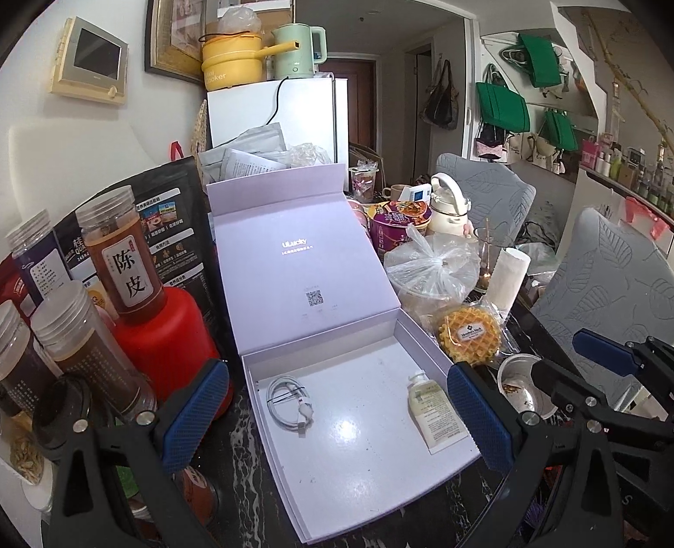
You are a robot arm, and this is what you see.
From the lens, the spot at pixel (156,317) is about 20.5 centimeters away.
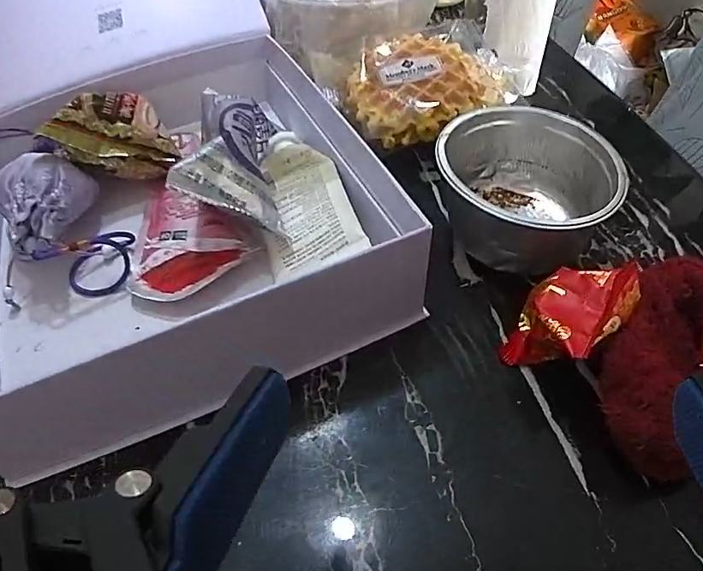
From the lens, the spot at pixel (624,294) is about 19.4 centimeters away.
